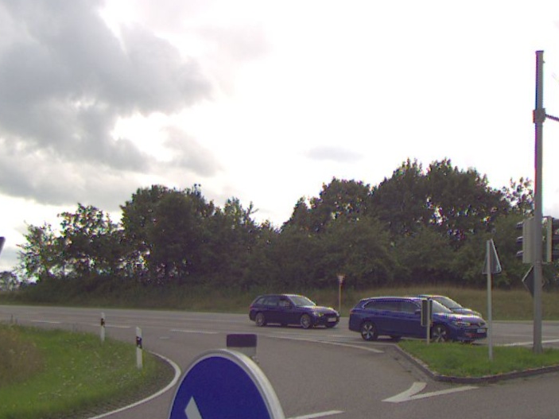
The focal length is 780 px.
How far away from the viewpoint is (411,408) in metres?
11.6

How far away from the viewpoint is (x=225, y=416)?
436 inches

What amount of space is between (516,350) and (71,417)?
1086 centimetres

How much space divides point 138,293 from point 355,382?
59560 mm

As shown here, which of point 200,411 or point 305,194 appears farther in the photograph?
point 305,194

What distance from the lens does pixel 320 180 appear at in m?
77.1

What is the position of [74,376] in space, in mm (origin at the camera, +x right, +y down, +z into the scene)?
(-4438, 3456, 16466)

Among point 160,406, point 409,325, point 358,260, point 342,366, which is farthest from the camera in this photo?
point 358,260

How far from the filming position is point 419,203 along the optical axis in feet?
242

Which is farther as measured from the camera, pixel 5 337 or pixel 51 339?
pixel 51 339

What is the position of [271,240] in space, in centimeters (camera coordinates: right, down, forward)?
(-71, 264, 6777)

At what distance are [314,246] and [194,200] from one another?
18.4 m

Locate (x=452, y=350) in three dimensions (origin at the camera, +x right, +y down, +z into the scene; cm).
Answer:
(418, 326, 1880)

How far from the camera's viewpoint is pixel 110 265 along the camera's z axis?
3043 inches

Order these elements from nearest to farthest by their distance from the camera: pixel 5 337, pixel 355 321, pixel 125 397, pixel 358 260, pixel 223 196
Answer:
pixel 125 397, pixel 5 337, pixel 355 321, pixel 358 260, pixel 223 196

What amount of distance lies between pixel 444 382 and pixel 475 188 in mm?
63669

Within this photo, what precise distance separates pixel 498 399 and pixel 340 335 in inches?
568

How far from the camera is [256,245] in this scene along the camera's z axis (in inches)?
2698

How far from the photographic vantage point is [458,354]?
57.6 ft

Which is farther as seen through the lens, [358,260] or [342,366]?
[358,260]

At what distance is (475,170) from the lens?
8013 cm

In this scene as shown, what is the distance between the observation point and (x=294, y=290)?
204ft

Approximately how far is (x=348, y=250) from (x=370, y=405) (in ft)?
163
